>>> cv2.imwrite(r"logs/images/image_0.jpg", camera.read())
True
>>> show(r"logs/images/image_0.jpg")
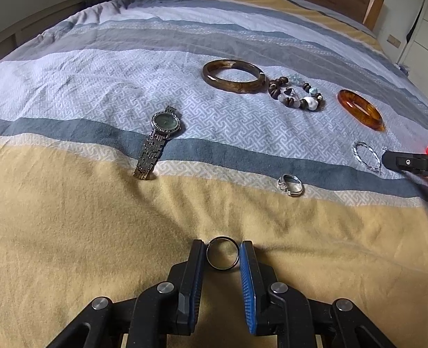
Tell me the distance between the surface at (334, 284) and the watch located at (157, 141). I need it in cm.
15.2 centimetres.
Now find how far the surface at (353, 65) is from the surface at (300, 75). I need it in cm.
28.7 centimetres.
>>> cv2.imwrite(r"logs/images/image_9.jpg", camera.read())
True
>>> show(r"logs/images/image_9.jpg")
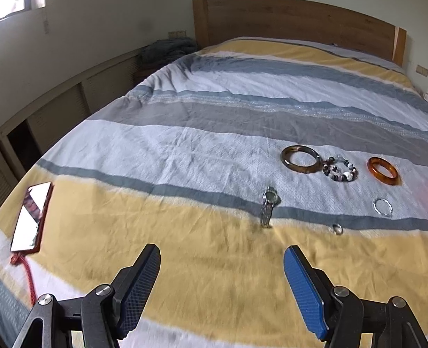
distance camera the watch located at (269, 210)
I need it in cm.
28.9 centimetres.
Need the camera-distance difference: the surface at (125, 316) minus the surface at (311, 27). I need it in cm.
-123.6 centimetres.
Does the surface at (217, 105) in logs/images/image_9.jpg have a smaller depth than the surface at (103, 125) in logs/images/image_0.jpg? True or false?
False.
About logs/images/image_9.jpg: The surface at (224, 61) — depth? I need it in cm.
108.0 centimetres.
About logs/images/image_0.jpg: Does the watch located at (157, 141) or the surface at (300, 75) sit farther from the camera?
The surface at (300, 75).
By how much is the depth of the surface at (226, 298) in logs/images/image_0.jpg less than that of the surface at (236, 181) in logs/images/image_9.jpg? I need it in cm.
23.7 centimetres.
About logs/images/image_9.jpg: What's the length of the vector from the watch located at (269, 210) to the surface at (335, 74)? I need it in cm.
100.5 centimetres.
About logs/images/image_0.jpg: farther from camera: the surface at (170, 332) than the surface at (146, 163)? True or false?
False.
